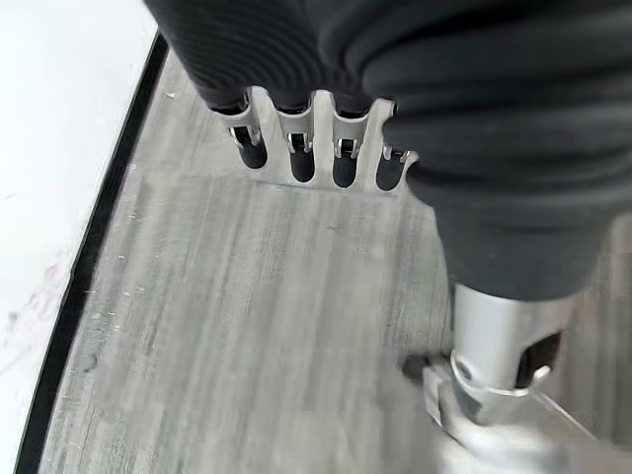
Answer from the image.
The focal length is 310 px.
### Which object lies further away from the lens, the spot at pixel (373, 358) or the spot at pixel (305, 159)?
The spot at pixel (373, 358).

### closer one? the spot at pixel (116, 347) / the spot at pixel (133, 139)
The spot at pixel (116, 347).

### From the camera, how far is the spot at pixel (277, 308)?
Around 24.6 inches.

### Range to the spot at pixel (229, 411)?
Around 23.5 inches.

